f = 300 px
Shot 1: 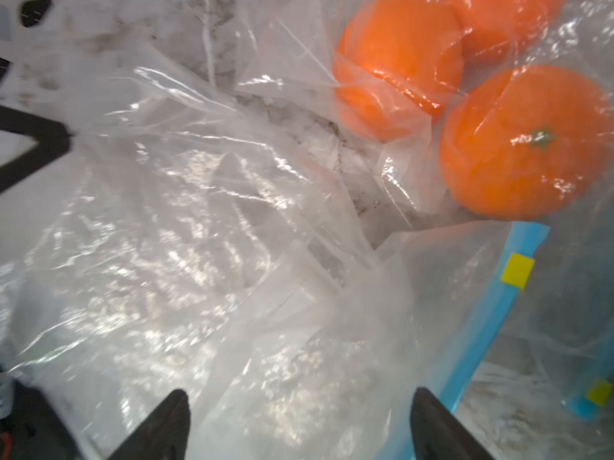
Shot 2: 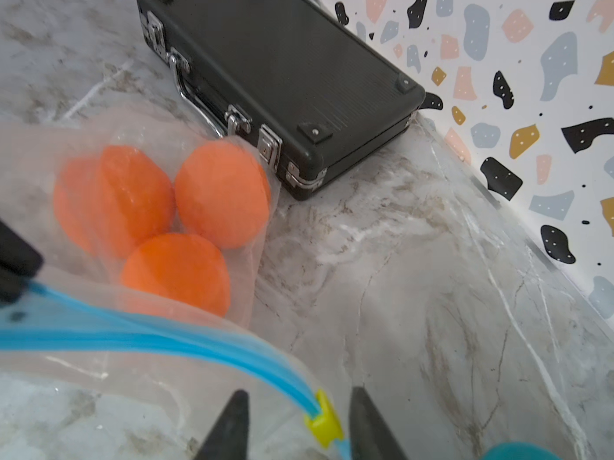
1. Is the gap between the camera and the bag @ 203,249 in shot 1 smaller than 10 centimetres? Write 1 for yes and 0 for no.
0
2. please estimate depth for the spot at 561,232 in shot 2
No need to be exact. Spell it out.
Thirty-six centimetres.
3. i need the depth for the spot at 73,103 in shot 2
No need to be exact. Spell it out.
Thirty-one centimetres.
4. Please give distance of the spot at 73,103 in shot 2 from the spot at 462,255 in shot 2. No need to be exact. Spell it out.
Forty-four centimetres.
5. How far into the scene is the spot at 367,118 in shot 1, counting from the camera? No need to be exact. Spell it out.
Eighteen centimetres.
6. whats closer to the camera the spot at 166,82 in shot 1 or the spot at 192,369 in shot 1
The spot at 192,369 in shot 1.
